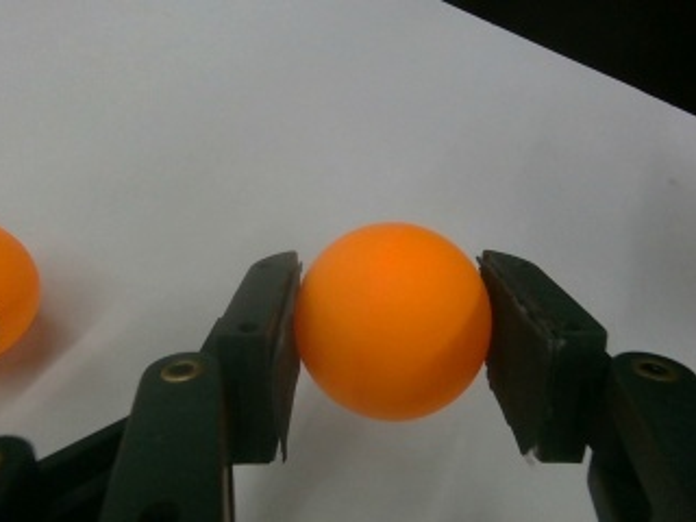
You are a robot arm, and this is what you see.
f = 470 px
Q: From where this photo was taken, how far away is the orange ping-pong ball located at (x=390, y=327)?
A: 7.2 centimetres.
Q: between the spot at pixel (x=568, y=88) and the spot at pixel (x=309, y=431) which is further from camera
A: Farther: the spot at pixel (x=568, y=88)
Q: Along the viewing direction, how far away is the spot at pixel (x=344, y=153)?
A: About 21.3 centimetres from the camera.
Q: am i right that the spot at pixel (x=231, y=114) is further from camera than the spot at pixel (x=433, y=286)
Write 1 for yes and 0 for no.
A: 1
